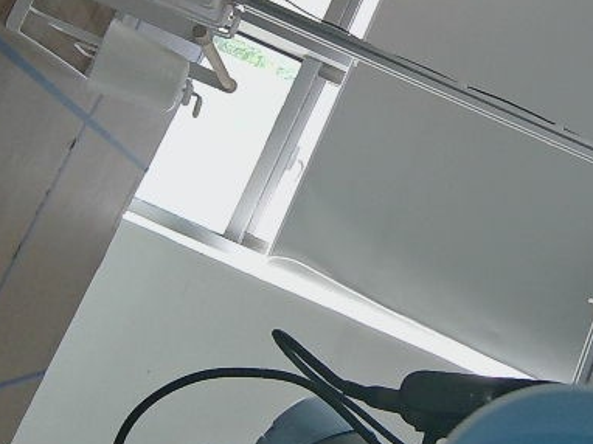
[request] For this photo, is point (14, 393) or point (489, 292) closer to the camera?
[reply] point (14, 393)
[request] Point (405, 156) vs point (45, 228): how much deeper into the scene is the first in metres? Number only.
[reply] 1.54
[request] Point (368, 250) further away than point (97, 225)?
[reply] Yep.
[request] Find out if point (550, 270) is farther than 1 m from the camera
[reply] Yep.
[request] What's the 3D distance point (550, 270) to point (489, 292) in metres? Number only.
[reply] 0.23
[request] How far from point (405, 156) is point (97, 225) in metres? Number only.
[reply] 1.53
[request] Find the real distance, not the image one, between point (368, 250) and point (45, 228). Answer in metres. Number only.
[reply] 1.64
